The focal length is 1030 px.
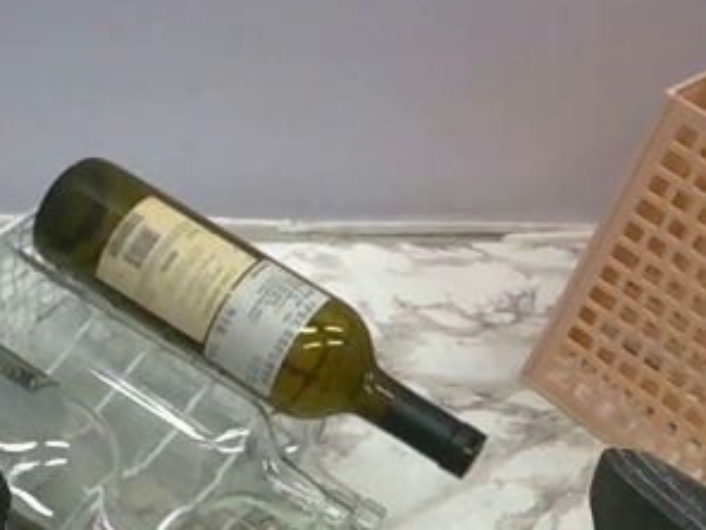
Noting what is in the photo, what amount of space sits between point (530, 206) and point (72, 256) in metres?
0.574

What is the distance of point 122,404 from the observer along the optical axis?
544 millimetres

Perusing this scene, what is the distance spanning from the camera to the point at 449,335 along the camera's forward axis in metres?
0.886

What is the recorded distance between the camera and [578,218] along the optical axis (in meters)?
1.098

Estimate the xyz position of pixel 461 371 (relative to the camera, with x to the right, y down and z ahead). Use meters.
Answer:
(0.089, 0.089, 0.855)

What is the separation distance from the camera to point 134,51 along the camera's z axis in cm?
80.4

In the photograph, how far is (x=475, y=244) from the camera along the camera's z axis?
1.012 metres

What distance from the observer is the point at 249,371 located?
22.71 inches

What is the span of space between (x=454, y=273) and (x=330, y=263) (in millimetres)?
120

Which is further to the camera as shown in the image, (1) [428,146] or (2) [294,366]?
(1) [428,146]

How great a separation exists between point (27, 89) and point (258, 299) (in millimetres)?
327

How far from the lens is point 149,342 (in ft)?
1.858

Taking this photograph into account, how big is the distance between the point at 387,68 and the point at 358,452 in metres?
0.335

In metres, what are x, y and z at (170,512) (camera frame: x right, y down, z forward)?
(-0.096, 0.129, 0.531)

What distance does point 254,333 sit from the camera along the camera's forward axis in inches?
22.59

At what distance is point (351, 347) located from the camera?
588 mm

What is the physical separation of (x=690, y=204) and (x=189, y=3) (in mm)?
396

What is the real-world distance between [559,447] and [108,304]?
1.280ft

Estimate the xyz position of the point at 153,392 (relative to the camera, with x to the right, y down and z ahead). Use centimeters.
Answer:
(-10.7, 6.9, 55.0)
